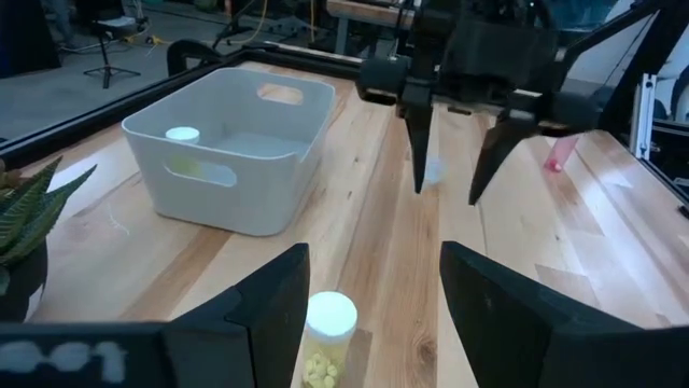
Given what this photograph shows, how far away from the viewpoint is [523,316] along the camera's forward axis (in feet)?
0.210

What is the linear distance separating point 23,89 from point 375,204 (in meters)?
3.291

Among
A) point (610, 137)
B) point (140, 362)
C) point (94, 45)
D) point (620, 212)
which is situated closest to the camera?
point (140, 362)

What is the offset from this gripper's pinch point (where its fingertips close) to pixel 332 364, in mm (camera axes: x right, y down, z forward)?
(-19, 77, 90)

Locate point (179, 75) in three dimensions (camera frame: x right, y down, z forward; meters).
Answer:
(-0.281, -0.204, 0.580)

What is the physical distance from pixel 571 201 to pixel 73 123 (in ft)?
1.961

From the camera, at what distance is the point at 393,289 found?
0.279 metres

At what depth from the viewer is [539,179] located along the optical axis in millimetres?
464

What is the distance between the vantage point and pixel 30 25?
2.659 m

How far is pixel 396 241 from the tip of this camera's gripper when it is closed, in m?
0.220

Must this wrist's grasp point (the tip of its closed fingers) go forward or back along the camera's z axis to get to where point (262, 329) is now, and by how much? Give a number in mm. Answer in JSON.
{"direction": "back", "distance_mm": 45}

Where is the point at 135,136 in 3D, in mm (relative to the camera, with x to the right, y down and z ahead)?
(-158, -46, 257)

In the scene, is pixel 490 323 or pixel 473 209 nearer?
pixel 490 323

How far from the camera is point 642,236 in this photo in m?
0.385

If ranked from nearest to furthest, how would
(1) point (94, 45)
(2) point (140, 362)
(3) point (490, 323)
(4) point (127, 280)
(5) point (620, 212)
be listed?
(2) point (140, 362)
(3) point (490, 323)
(4) point (127, 280)
(5) point (620, 212)
(1) point (94, 45)

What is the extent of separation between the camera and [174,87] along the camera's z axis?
550mm

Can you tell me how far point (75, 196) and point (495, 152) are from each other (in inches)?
14.83

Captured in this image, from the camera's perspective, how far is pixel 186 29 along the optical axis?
4194mm

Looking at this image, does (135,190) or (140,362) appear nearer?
(140,362)

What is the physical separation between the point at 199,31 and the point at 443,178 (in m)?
4.660

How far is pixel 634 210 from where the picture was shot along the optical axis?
430mm

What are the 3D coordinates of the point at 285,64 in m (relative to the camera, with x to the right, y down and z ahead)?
(-0.132, -0.287, 0.745)

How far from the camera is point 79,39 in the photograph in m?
3.449

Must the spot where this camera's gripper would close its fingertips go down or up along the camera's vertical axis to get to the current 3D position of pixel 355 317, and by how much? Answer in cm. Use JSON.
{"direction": "down", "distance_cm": 4.3}

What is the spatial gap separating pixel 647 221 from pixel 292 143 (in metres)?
0.445

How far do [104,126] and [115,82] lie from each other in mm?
3009

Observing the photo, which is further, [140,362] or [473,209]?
[473,209]
